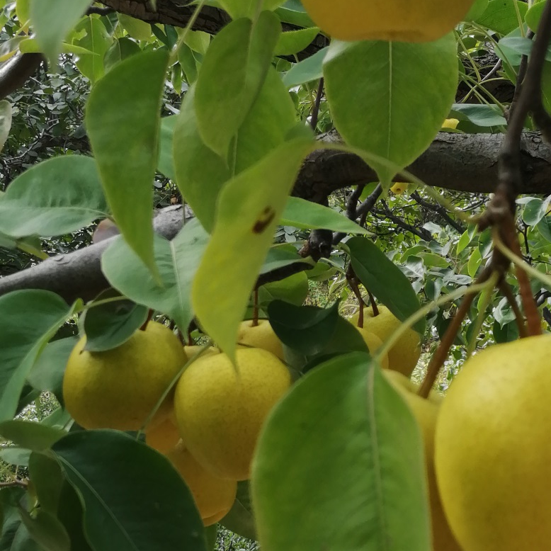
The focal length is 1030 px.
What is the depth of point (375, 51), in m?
0.510
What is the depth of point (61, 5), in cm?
31.3
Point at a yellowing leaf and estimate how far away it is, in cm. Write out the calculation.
Pixel: (243, 239)
Edge pixels: (207, 333), (297, 135)
Apparent size = sqrt((297 - 207)^2 + (333 - 135)^2) = 217 px
Actual size: about 7.0 cm
Distance from the camera = focal length * actual size / apparent size = 1030 * 7.0 / 217 = 33.2 cm
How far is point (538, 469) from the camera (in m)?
0.322
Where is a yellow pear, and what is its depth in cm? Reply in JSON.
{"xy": [438, 513], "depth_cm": 37.0}
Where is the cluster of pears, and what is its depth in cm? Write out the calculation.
Pixel: (183, 402)
Edge pixels: (65, 370), (261, 425)
Apparent size = sqrt((261 - 65)^2 + (425 - 370)^2) = 204 px
Actual size: about 10.9 cm
Distance from the camera = focal length * actual size / apparent size = 1030 * 10.9 / 204 = 55.0 cm
